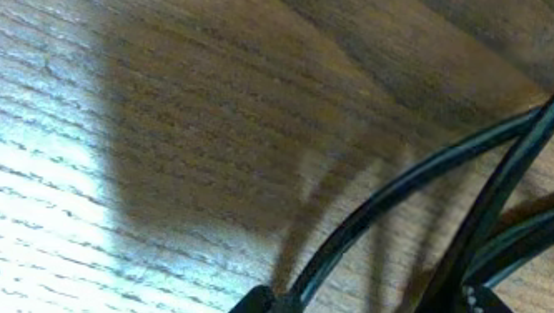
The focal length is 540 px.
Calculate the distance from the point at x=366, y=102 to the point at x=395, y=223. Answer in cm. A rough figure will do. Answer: 3 cm
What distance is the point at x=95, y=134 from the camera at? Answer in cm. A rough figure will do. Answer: 11 cm
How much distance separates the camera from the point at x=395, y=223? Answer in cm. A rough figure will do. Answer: 12 cm
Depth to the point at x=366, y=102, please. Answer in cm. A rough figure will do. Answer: 11 cm
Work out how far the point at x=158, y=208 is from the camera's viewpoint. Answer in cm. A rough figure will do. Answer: 11 cm
